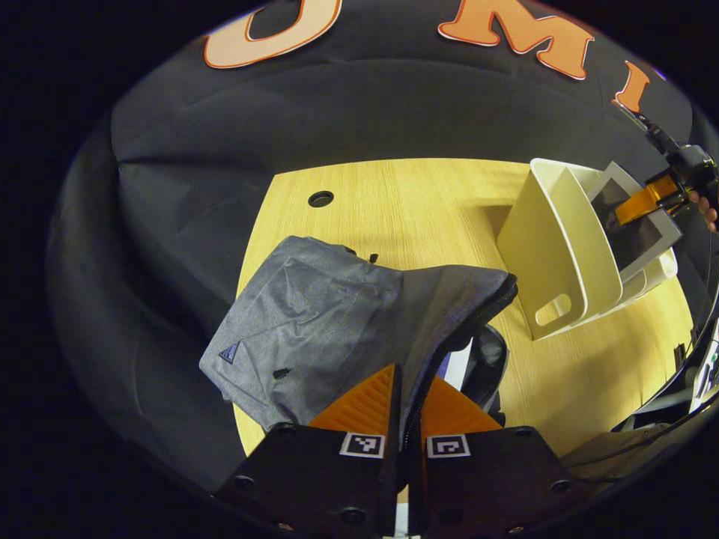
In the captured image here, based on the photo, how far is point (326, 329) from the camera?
0.960 feet

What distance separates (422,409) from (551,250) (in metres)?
0.281

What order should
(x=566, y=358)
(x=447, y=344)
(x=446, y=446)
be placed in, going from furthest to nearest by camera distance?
1. (x=566, y=358)
2. (x=447, y=344)
3. (x=446, y=446)

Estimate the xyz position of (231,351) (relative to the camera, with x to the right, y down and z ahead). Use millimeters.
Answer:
(-181, 123, 279)

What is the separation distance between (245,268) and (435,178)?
0.455 metres

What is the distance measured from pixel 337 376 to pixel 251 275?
0.841 feet

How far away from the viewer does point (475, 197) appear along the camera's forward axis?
0.448 meters

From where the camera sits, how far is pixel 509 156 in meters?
0.496

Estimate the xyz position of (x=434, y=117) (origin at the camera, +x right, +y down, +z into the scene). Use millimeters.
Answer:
(145, -382, 406)

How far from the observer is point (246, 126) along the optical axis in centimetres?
39.0

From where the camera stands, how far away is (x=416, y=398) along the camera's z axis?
0.093 meters

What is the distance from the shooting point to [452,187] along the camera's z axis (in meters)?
0.470

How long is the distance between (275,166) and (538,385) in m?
0.733

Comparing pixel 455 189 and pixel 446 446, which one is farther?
pixel 455 189

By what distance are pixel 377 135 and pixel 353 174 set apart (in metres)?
0.122

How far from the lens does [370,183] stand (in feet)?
1.640

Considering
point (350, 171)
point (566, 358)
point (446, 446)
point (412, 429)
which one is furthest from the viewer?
point (350, 171)

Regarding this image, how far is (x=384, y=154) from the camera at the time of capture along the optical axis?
523mm

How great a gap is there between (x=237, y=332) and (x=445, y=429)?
30.7 centimetres

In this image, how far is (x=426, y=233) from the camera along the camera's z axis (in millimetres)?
407

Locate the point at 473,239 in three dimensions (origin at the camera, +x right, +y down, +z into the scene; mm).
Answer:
(201, -62, 389)

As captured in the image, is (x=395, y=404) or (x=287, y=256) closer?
(x=395, y=404)

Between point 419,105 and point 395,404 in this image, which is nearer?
point 395,404
